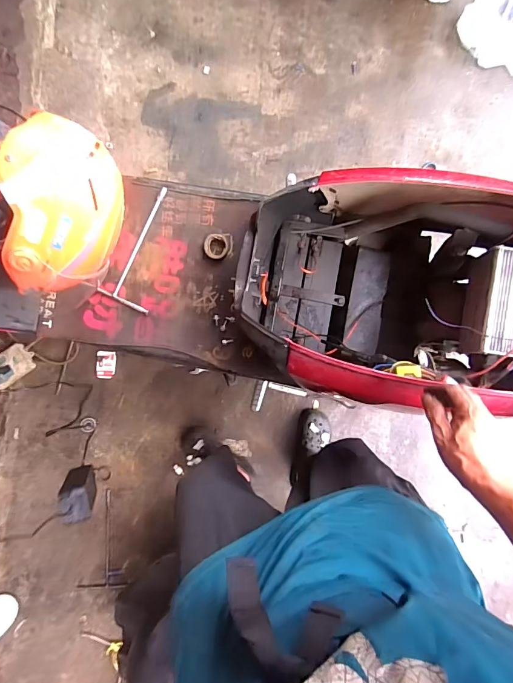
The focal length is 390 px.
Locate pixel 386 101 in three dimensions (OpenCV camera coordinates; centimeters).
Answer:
(45.1, -83.2, 130.8)

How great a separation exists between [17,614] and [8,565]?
0.458 feet

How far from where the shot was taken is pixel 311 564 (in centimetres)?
42.5

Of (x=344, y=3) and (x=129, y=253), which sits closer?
(x=129, y=253)

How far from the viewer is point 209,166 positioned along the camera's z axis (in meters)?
1.268

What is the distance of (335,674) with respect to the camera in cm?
24.8

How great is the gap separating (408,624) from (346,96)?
4.845 feet

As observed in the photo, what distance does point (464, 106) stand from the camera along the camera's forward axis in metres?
1.292

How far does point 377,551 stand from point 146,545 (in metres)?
0.978

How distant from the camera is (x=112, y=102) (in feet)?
4.180

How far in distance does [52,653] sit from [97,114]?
163.4 cm

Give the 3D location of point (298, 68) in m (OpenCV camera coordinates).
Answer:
(0.141, -0.917, 1.279)

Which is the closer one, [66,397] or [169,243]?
[169,243]

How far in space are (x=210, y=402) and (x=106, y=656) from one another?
77.7cm

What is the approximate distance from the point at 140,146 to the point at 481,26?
1.210 metres

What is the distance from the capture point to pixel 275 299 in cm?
85.3

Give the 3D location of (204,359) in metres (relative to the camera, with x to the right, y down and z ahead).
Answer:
(-0.111, 0.039, 0.848)

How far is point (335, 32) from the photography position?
129.1 centimetres

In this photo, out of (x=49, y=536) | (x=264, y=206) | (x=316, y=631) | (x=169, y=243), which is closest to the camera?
(x=316, y=631)

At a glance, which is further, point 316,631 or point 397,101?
point 397,101

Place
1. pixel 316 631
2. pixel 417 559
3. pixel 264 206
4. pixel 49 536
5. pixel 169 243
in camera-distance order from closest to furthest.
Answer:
pixel 316 631 → pixel 417 559 → pixel 264 206 → pixel 169 243 → pixel 49 536

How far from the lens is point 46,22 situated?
1.265 meters

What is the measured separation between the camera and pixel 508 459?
143.6 cm
